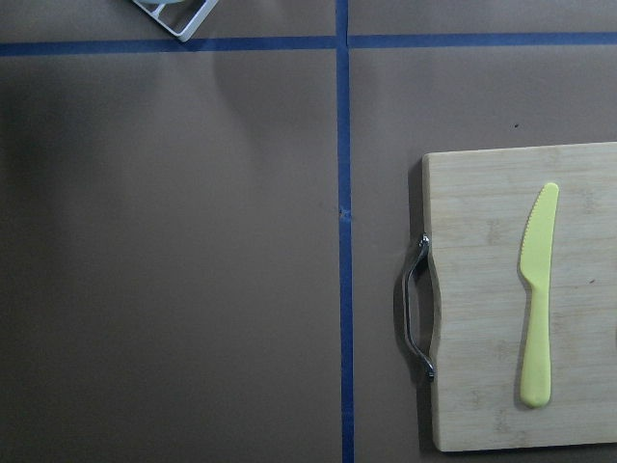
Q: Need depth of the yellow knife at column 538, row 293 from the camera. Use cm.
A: around 33.9 cm
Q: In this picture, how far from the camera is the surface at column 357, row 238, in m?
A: around 0.352 m
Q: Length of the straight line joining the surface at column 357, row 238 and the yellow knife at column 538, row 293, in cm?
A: around 14.3 cm
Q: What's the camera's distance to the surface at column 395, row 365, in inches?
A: around 14.0 in
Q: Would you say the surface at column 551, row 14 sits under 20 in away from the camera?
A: yes
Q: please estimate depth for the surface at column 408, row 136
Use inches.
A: around 13.7 in
